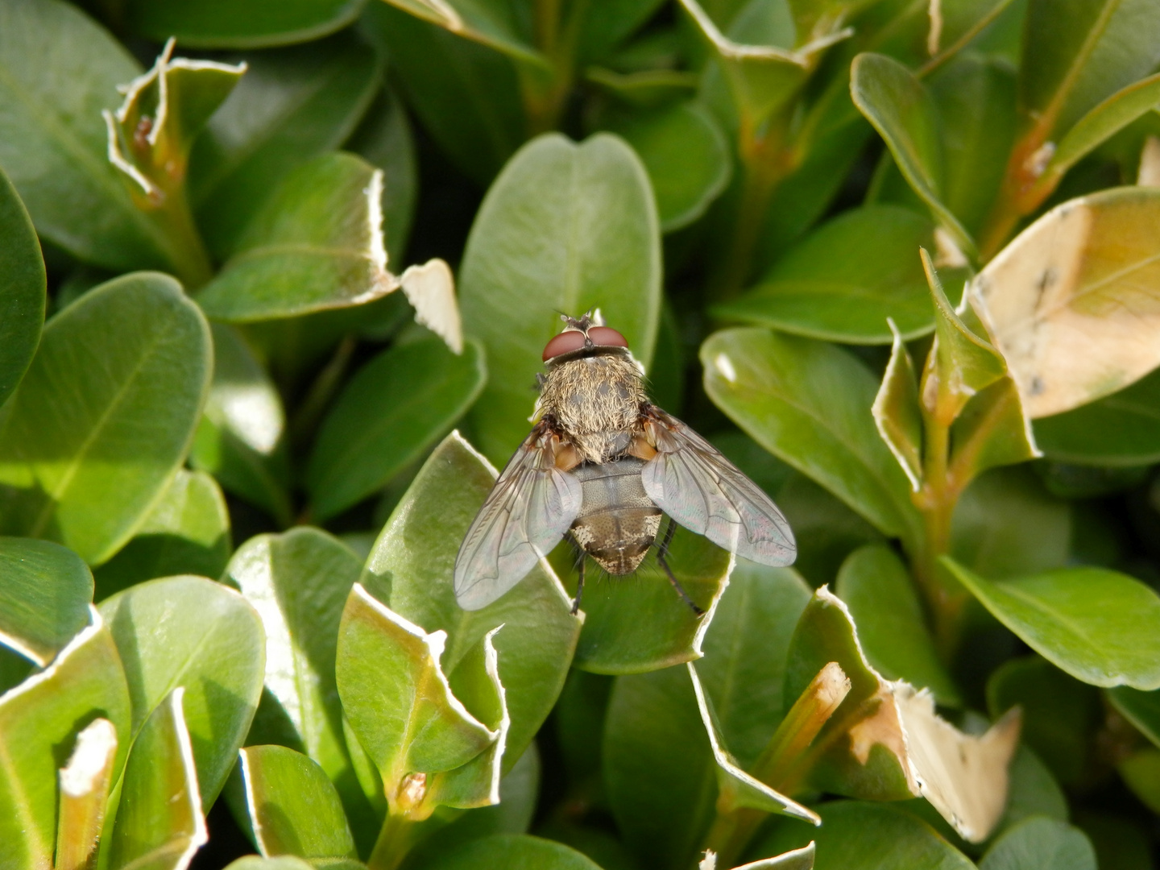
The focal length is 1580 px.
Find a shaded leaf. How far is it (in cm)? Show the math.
Position in the image: (557, 266)
Opposite edges: (482, 451), (613, 136)
Size in pixels = √((613 - 482)² + (451 - 136)²) = 341 px
Actual size ≈ 1.3 cm
Depth = focal length · actual size / size in pixels = 1580 · 1.3 / 341 = 6.0 cm
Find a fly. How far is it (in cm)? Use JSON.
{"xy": [608, 479], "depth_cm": 6.1}
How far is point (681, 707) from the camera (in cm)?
5.5
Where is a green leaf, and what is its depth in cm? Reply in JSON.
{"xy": [437, 606], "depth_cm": 5.2}
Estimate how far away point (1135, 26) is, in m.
0.056
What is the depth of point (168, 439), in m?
0.053
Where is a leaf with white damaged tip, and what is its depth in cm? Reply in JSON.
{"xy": [400, 695], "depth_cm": 4.8}
